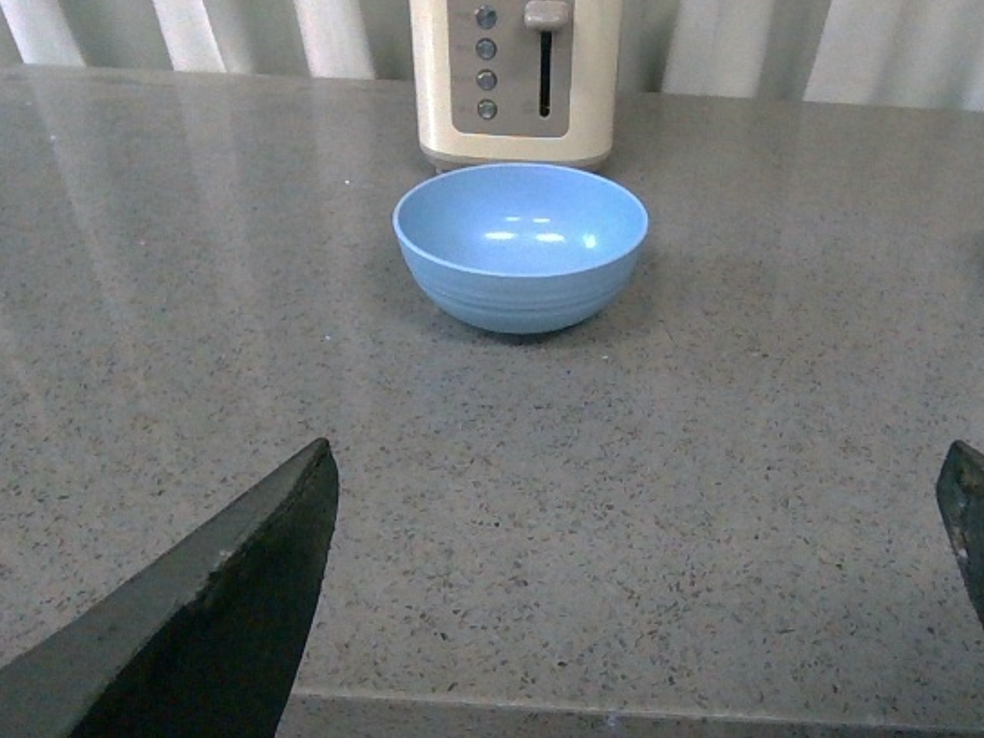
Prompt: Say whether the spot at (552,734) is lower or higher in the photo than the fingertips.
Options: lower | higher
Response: lower

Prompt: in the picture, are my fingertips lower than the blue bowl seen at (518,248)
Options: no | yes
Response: yes

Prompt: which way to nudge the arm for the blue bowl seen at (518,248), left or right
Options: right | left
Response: left

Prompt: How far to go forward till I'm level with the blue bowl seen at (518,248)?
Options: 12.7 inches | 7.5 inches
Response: 12.7 inches

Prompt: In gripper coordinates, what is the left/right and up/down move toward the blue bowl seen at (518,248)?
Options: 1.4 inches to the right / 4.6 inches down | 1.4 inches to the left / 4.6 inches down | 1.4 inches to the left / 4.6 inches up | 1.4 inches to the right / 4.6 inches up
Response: 1.4 inches to the left / 4.6 inches down

